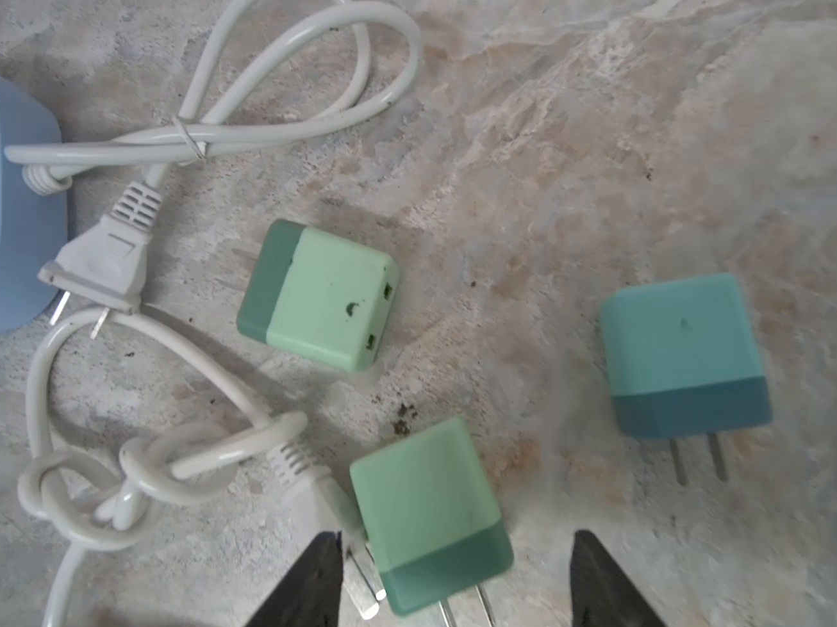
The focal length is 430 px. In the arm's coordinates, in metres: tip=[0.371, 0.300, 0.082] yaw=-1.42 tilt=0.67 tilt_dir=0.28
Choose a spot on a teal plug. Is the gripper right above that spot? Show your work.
Teal plug: at (684, 350)
Spot straight below the gripper: (452, 513)
Offset right in the image ~ 0.073 m
Offset up in the image ~ 0.046 m
Image right, in the arm's axes = (cos(yaw), sin(yaw)) = (cos(-1.42), sin(-1.42)) = (0.150, -0.989)
Image up, in the arm's axes = (-sin(yaw), cos(yaw)) = (0.989, 0.150)
Move = offset right * image right + offset up * image up = 0.073 * (0.150, -0.989) + 0.046 * (0.989, 0.150) = (0.056, -0.065) m
Target = tip + move = (0.371, 0.300) + (0.056, -0.065) = (0.427, 0.235) m
Distance to move = sqrt(0.056**2 + (-0.065)**2) = 0.086 m
Lined up (within 0.02 m)? 0.086 >= 0.02, so no
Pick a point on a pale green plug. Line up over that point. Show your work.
Pale green plug: at (325, 296)
Spot straight below the gripper: (452, 513)
Offset right in the image ~ -0.042 m
Offset up in the image ~ 0.063 m
Image right, in the arm's axes = (cos(yaw), sin(yaw)) = (cos(-1.42), sin(-1.42)) = (0.150, -0.989)
Image up, in the arm's axes = (-sin(yaw), cos(yaw)) = (0.989, 0.150)
Move = offset right * image right + offset up * image up = -0.042 * (0.150, -0.989) + 0.063 * (0.989, 0.150) = (0.056, 0.051) m
Target = tip + move = (0.371, 0.300) + (0.056, 0.051) = (0.427, 0.351) m
Distance to move = sqrt(0.056**2 + 0.051**2) = 0.076 m
Lined up before the move (within 0.02 m)? 0.076 >= 0.02, so no
